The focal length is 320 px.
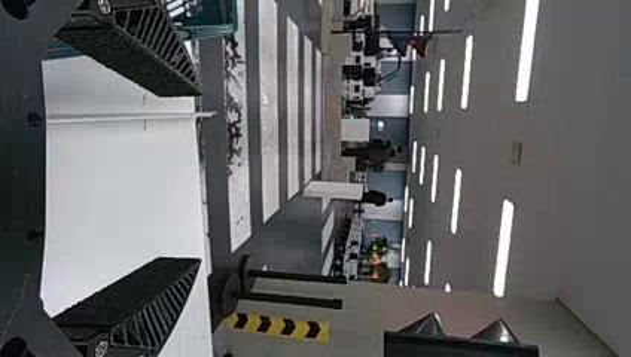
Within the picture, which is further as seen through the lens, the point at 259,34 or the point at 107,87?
the point at 259,34

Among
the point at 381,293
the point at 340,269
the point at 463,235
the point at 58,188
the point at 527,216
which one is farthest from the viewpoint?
the point at 340,269

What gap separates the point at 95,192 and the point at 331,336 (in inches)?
90.89

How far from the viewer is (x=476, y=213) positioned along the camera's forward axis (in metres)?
4.997

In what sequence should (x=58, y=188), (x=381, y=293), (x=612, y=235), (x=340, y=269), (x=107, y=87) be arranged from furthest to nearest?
(x=340, y=269), (x=381, y=293), (x=612, y=235), (x=107, y=87), (x=58, y=188)

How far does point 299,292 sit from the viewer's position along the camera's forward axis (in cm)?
289.3

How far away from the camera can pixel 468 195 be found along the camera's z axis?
5509 millimetres

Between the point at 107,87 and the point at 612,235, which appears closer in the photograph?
the point at 107,87

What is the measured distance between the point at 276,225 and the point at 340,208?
7.028 m

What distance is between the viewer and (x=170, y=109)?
1.839 ft

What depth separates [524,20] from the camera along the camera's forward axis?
3563 mm

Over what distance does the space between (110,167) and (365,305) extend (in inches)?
102.09

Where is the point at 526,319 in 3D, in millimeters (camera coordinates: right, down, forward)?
(1637, 1108, 2487)

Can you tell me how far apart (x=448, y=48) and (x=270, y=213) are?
6191 millimetres

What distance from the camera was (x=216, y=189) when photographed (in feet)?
7.472

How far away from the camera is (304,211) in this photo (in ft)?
17.064

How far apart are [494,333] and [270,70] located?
9.355 ft

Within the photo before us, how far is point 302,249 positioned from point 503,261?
2.785m

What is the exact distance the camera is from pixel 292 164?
4301 millimetres

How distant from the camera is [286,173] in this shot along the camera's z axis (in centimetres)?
404.5

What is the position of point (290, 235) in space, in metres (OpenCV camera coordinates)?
(-0.336, 0.800, 4.394)

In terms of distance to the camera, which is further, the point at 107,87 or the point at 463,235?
the point at 463,235

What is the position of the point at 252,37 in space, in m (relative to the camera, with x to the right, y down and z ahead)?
(-0.548, -1.205, 2.780)
